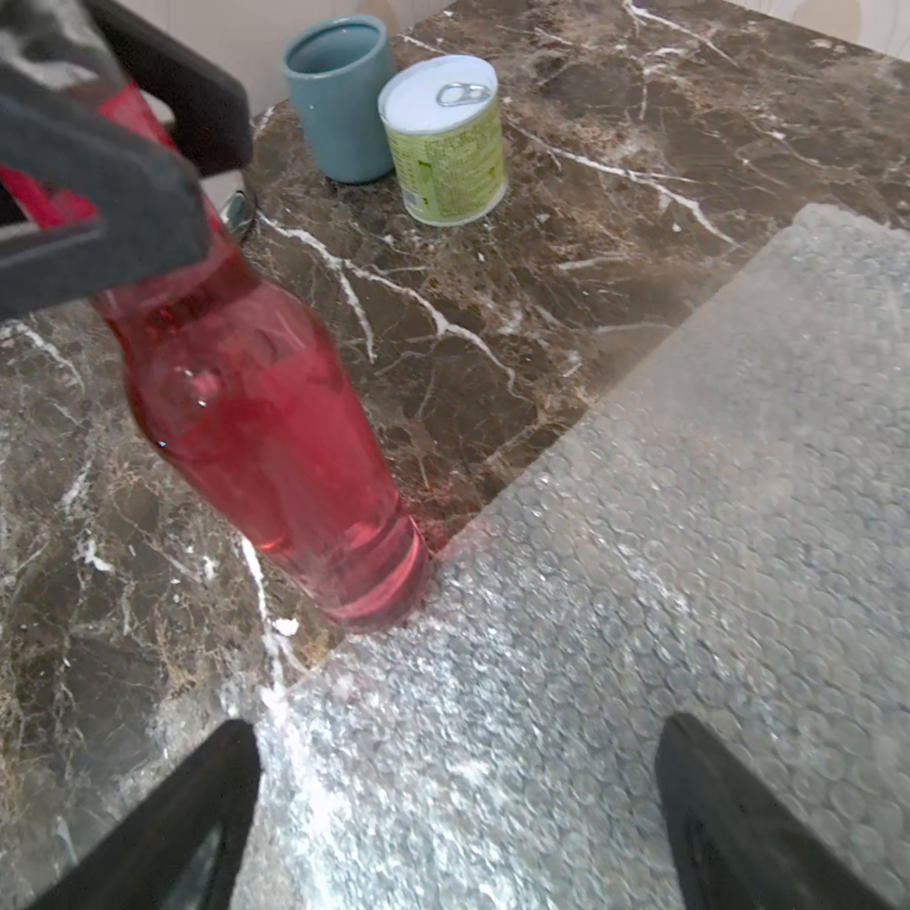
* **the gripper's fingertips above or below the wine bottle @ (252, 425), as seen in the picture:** Below
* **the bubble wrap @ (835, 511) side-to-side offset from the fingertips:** 16.2 cm right
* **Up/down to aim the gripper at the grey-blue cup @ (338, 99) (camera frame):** Up
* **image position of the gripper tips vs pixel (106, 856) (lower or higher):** Higher
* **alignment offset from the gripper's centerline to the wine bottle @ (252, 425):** 5.0 cm left, then 3.9 cm up
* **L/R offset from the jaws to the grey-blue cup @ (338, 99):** 8.0 cm left
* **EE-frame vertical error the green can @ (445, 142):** 10.5 cm up
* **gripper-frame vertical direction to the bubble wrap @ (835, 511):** Down
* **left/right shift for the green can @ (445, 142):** 1.0 cm left
